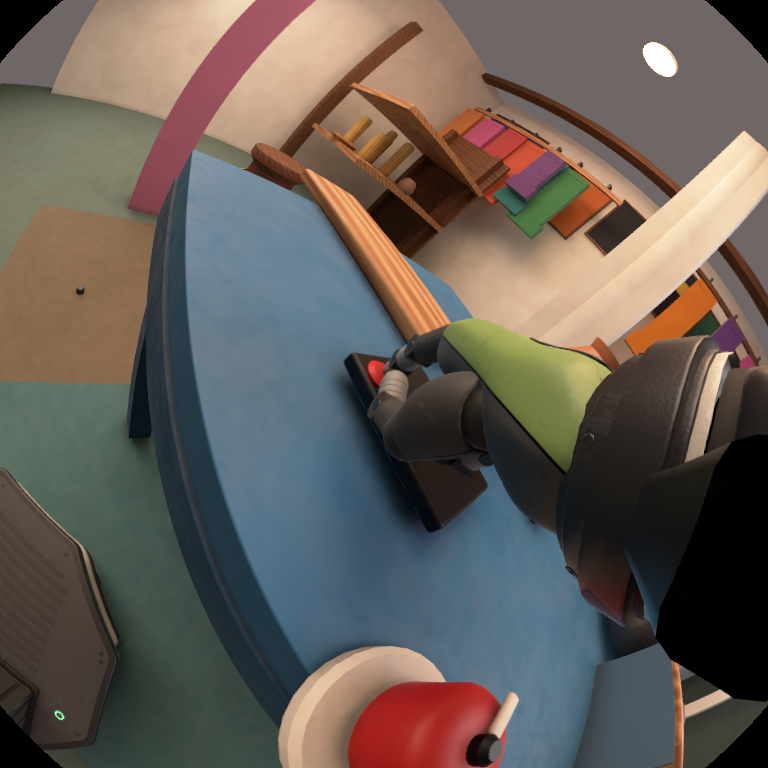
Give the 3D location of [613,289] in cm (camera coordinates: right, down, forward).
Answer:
(117.1, -48.2, 117.6)

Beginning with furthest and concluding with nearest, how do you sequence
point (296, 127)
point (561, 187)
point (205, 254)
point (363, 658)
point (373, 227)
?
point (296, 127) → point (561, 187) → point (373, 227) → point (205, 254) → point (363, 658)

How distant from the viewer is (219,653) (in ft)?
1.501

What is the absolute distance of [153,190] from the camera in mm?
1011

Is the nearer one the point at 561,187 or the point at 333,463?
the point at 333,463

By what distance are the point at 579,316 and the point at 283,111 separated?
3.915 m

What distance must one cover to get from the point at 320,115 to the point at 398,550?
13.005 feet

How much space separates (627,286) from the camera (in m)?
1.128

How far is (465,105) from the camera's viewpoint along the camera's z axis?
3.171 meters

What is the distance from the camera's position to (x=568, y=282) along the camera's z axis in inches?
116.38

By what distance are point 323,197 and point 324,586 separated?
561 millimetres

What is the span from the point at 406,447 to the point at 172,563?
81.3 cm

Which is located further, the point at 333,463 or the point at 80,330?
the point at 80,330

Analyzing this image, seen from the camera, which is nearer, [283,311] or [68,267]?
[283,311]

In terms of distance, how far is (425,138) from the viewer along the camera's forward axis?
227.3 centimetres

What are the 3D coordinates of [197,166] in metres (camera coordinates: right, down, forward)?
(-0.237, -0.276, 0.261)

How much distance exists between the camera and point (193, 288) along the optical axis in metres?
0.169

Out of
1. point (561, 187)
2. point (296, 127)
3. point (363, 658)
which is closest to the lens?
point (363, 658)

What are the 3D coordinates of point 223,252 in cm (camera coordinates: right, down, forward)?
(-13.5, -11.1, 21.3)

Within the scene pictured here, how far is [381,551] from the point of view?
0.159 meters

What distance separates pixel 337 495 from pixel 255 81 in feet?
13.727

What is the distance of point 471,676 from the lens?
12.9 cm

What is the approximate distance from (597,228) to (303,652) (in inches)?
163.48
